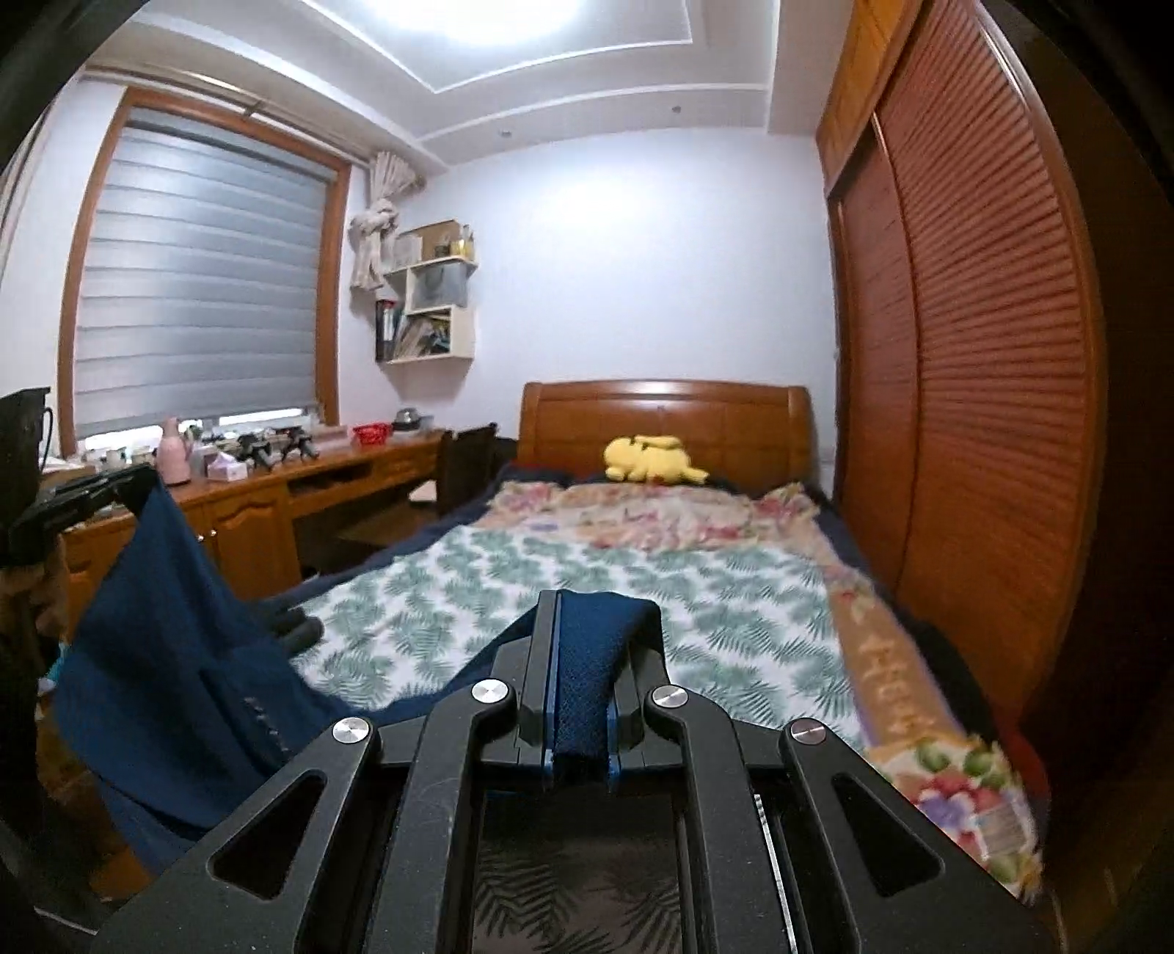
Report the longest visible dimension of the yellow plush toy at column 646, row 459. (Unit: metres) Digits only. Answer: 0.38
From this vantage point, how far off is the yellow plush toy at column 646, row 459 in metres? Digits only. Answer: 1.99
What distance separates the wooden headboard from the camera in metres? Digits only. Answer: 2.03
